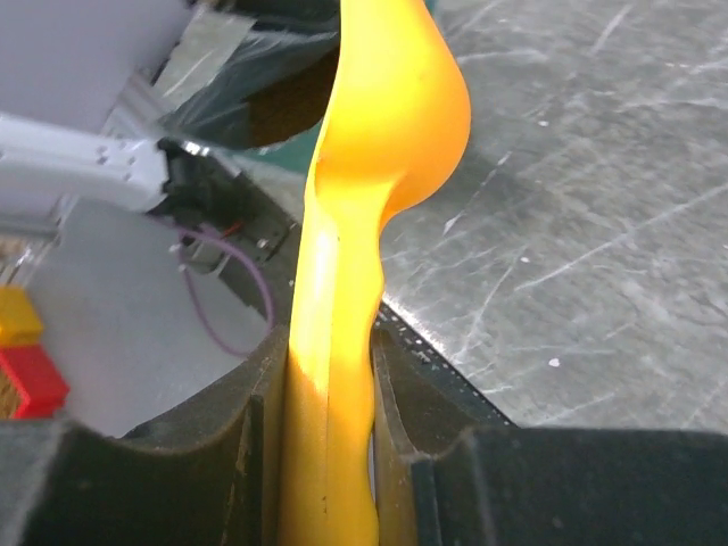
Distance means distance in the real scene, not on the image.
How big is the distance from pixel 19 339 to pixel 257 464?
2.833ft

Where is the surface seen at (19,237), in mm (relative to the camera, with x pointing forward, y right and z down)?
(762, -545, -57)

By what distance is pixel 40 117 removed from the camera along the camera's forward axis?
69.4 cm

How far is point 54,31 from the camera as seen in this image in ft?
2.07

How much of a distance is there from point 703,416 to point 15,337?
0.90 metres

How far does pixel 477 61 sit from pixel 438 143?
459 mm

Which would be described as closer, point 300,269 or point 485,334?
point 300,269

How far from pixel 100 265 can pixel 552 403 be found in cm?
66.5

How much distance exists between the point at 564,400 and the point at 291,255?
1.139ft

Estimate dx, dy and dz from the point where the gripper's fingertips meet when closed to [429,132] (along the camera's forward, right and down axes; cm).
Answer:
(-0.9, 2.8, -5.8)

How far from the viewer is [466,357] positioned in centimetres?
52.8

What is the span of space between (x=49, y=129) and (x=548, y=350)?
0.51 metres

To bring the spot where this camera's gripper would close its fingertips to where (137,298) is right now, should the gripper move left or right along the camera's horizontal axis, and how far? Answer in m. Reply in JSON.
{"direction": "left", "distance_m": 0.326}

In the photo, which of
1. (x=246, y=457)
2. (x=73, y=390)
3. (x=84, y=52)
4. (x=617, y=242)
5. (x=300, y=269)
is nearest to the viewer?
(x=246, y=457)

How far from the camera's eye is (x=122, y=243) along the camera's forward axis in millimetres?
738

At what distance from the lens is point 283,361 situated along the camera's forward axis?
0.372 feet

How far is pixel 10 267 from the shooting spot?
0.84m

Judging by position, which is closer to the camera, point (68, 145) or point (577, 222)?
point (68, 145)

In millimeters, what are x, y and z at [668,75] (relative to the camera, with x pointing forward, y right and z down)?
(472, 290, -188)

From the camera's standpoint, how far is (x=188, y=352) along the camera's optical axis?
2.205 feet

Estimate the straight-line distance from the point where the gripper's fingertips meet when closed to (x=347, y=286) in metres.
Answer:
0.03

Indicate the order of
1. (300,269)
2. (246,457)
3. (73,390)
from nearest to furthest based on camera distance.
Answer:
(246,457) < (300,269) < (73,390)

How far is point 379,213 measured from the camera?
13.7cm

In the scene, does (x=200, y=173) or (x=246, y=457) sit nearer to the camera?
(x=246, y=457)

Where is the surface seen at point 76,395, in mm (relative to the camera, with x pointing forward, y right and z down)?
(755, -448, 191)

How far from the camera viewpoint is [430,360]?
542mm

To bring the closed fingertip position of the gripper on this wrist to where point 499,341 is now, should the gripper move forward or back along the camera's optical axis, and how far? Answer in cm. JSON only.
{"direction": "forward", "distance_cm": 36.6}
